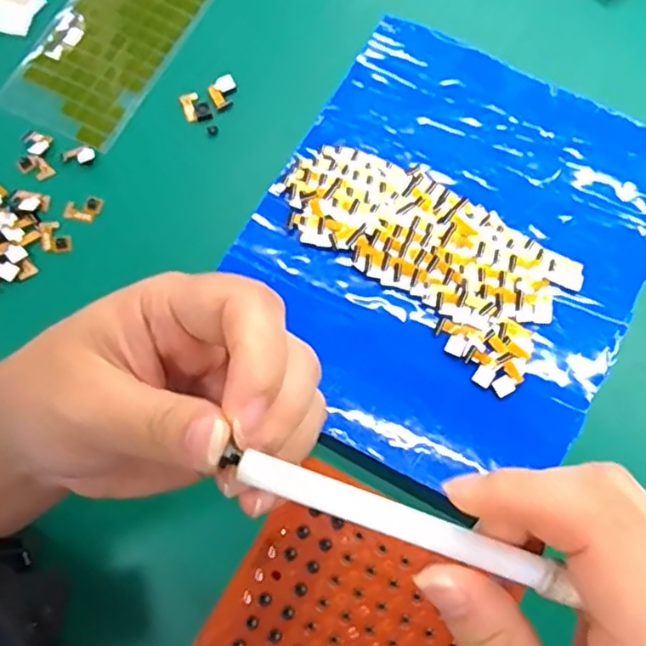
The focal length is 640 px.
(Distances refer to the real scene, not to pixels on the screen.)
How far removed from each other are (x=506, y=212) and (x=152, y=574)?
24.9 cm

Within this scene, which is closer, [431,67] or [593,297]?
[593,297]

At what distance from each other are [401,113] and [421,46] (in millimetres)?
45

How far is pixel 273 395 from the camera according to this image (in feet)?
0.537

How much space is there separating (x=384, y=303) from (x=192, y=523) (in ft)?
0.466

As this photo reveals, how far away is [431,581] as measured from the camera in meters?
0.147

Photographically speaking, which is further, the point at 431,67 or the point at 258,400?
the point at 431,67

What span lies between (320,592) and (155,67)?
1.000 ft

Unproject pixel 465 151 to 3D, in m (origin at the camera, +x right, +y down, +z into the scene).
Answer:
(0.077, -0.091, 0.355)

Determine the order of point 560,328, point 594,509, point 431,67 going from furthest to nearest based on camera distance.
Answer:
1. point 431,67
2. point 560,328
3. point 594,509

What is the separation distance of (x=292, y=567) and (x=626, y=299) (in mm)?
213

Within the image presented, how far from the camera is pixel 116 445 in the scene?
0.172m

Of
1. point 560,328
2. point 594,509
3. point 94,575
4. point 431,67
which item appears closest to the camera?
point 594,509

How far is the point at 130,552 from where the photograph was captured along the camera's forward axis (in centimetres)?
28.8

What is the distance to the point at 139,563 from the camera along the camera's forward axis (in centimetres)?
28.7

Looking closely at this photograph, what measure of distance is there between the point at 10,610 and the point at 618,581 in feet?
0.717

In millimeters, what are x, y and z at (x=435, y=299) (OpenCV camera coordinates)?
(57, -11, 320)

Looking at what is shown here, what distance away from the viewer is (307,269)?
0.335 meters

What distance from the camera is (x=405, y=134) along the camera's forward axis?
1.182ft

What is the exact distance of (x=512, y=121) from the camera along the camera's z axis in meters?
0.357

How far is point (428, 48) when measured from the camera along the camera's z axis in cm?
38.1

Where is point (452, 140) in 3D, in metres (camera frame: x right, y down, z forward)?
(0.071, -0.097, 0.358)

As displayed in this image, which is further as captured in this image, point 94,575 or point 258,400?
point 94,575
